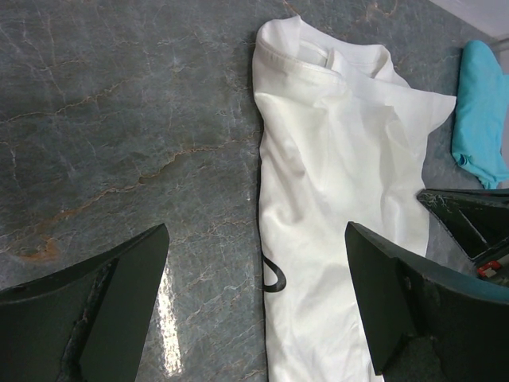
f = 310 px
Prompt: In this picture, how far from the camera is the white t-shirt seen at (348,126) (mm)? No need to be exact.
Response: 321 mm.

Prompt: Should the TCP slide left or right to align with the white t-shirt seen at (348,126)?
Response: Right.

